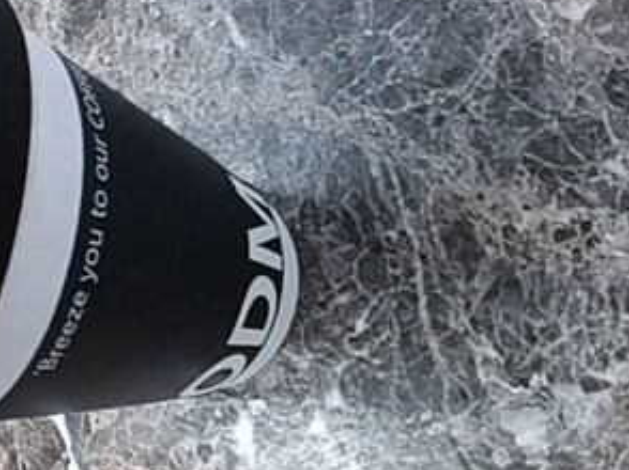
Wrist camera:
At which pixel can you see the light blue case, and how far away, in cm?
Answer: I can't answer that: there isn't a light blue case in the photo.
Find the dark cup. Give the pixel, then the depth in cm.
Answer: <31, 242>, 11 cm
Find the depth of the spot at <439, 13>. Tell me briefly.
Answer: It's about 20 cm away.
How far from the camera would you say the spot at <185, 48> is? Tell me briefly.
Answer: Somewhere near 24 cm.
